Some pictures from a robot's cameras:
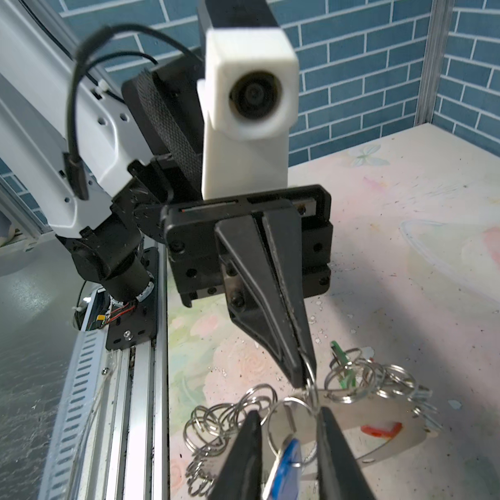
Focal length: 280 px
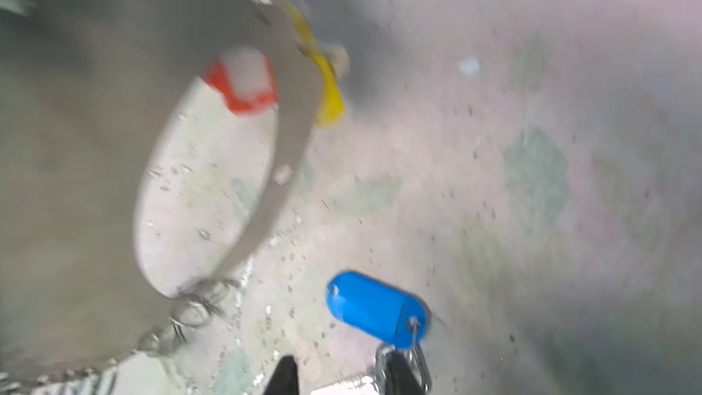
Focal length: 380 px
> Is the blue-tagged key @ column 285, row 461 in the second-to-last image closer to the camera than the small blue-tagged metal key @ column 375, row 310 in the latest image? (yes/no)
yes
